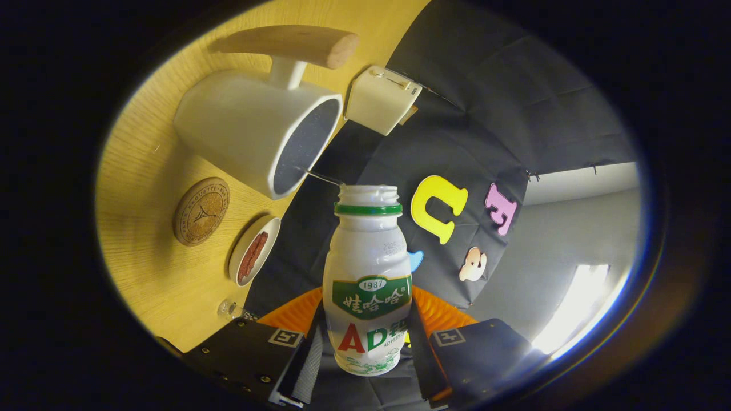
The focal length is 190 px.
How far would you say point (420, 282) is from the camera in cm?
83.9

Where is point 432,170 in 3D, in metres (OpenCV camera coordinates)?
(0.290, -0.226, 0.816)

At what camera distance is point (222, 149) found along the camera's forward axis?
65 millimetres

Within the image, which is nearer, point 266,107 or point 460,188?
point 266,107

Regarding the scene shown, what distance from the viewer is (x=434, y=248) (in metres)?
0.847

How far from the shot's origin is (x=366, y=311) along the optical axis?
9.3cm

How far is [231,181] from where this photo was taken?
174 mm

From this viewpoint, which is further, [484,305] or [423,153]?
[484,305]

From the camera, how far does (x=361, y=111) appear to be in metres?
0.439

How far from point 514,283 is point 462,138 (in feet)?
3.723

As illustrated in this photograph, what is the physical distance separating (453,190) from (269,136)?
920 mm

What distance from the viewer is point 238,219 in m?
0.240

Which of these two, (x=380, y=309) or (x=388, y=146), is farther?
(x=388, y=146)

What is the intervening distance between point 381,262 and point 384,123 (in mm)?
489

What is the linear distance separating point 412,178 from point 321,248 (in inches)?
20.12

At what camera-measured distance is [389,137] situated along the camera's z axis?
751mm

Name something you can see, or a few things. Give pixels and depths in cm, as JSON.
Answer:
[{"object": "uncapped bottle", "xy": [367, 285], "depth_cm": 9.3}]

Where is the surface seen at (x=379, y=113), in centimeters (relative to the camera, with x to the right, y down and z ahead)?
(2.6, -29.7, 42.4)
